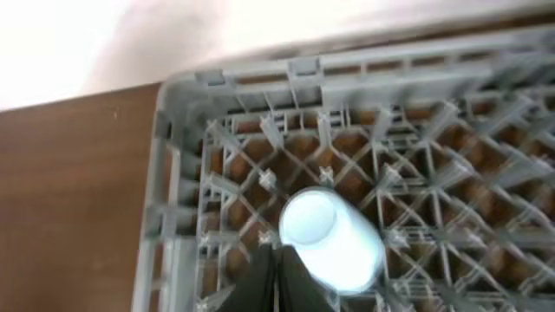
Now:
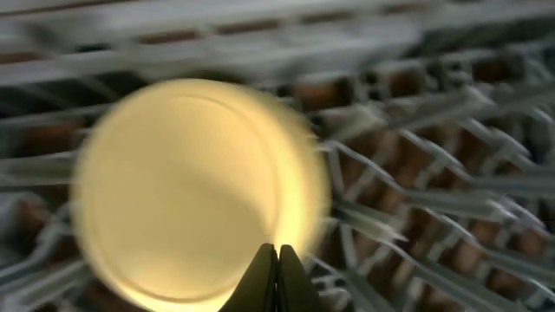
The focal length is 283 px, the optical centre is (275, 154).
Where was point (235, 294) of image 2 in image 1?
on the gripper
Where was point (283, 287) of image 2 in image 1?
on the gripper
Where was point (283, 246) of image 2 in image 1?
on the gripper
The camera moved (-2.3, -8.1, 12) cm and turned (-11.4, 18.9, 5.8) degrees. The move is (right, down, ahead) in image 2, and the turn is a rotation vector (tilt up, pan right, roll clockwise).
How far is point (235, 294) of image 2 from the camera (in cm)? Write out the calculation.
In image 1: it moves with the camera, so can't triangulate
Depth ~ 6.2 cm
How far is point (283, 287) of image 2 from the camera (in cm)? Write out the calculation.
In image 1: it moves with the camera, so can't triangulate
Depth ~ 6.5 cm
